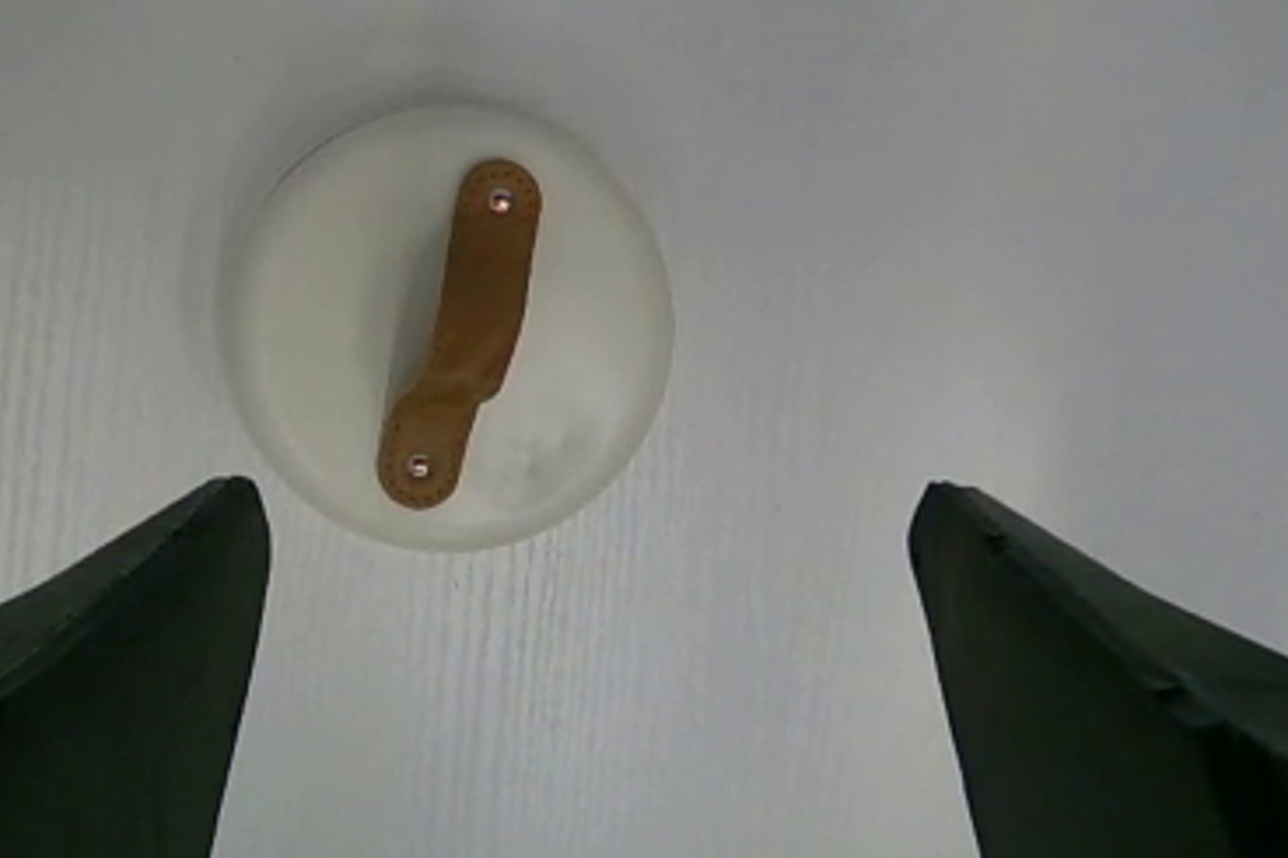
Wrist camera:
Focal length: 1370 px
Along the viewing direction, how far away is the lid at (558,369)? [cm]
32.6 cm
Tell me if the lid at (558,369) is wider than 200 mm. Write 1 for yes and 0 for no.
0
